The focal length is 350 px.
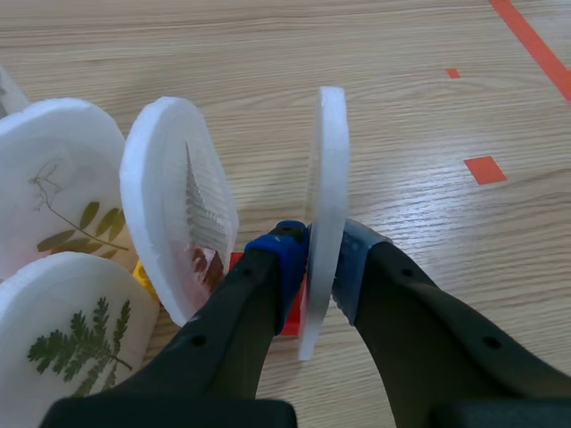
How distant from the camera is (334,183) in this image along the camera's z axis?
10.4cm

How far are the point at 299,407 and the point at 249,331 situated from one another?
7.4 cm

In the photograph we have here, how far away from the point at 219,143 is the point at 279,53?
0.097 meters

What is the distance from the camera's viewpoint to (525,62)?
271 mm

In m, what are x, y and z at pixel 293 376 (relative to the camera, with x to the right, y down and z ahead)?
(0.002, 0.069, 0.155)

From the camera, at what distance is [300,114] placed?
0.759 ft

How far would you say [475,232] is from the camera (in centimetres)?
19.5

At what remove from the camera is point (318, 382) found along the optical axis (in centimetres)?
15.4

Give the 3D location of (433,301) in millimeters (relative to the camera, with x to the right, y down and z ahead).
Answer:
(38, 21, 93)

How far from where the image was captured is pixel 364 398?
152mm

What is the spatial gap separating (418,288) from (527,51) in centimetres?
28.3

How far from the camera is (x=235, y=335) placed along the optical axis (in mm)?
85

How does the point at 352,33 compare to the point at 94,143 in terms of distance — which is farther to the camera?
the point at 352,33

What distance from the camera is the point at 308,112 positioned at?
0.763ft

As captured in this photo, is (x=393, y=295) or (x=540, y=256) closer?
(x=393, y=295)

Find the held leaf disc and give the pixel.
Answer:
(323, 205)

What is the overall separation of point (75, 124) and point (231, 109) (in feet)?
0.452

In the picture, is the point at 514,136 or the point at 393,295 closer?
the point at 393,295
